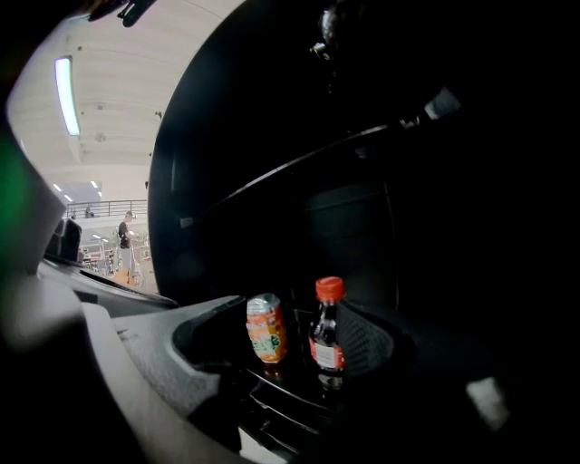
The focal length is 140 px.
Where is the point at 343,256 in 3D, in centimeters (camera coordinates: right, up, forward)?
(12.4, -5.8, 30.5)

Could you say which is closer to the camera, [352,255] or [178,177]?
[178,177]

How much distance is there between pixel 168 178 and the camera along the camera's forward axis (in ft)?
0.579

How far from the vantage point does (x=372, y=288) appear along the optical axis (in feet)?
0.888

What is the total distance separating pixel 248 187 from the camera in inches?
5.38

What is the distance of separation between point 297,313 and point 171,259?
0.356 meters

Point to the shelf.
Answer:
(285, 388)

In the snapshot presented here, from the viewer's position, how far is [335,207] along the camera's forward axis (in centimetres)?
30.6

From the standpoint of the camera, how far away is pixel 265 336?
0.182m

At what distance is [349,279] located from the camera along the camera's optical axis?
0.985ft

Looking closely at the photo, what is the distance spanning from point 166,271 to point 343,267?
346 millimetres

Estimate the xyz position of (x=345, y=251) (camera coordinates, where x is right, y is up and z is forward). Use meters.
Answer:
(0.127, -0.047, 0.301)

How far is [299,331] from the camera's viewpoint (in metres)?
0.379

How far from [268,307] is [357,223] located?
0.792 feet

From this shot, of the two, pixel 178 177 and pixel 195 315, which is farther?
pixel 178 177

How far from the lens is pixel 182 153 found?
19.5 centimetres

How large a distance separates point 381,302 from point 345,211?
225 mm

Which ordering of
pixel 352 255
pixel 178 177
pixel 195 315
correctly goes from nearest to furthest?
pixel 195 315 → pixel 178 177 → pixel 352 255

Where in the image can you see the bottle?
(328,330)
